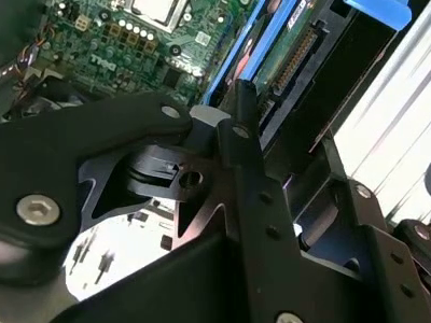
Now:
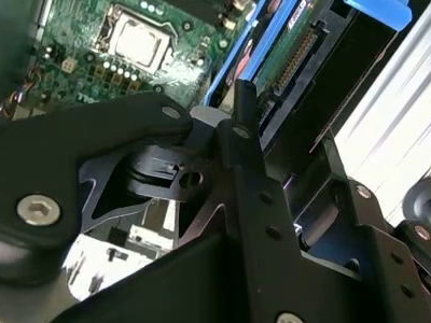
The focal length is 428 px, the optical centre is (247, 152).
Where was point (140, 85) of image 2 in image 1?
[157, 46]
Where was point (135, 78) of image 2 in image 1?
[151, 37]
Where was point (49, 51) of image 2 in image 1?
[62, 7]
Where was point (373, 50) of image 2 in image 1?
on the gripper
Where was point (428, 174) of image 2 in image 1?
out of view
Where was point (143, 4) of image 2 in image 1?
out of view
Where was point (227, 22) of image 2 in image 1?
out of view
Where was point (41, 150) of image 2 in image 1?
on the gripper
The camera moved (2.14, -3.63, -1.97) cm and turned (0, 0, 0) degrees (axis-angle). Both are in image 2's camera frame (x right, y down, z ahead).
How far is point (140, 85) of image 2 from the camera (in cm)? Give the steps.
Same point in image 1: (157, 46)
Lens distortion: small
Without the rotation = (157, 46) rotated by (0, 0, 0) degrees = (157, 46)
Disparity in y = 46 - 85 = -39 px
Pixels from centre = 46 - 152 = -106 px
Depth = (focal length · move down - pixels from centre · move ahead) / disparity = (428 · (-3.63) - (-106) · (-1.97)) / (-39) = (-1553.64 - 208.82) / (-39) = -1762.46 / (-39) = 45.2 cm
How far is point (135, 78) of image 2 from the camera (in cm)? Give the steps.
Same point in image 1: (151, 37)
Lens distortion: small
Without the rotation = (151, 37) rotated by (0, 0, 0) degrees = (151, 37)
Disparity in y = 37 - 78 = -41 px
Pixels from centre = 37 - 152 = -115 px
Depth = (focal length · move down - pixels from centre · move ahead) / disparity = (428 · (-3.63) - (-115) · (-1.97)) / (-41) = (-1553.64 - 226.55) / (-41) = -1780.19 / (-41) = 43.4 cm
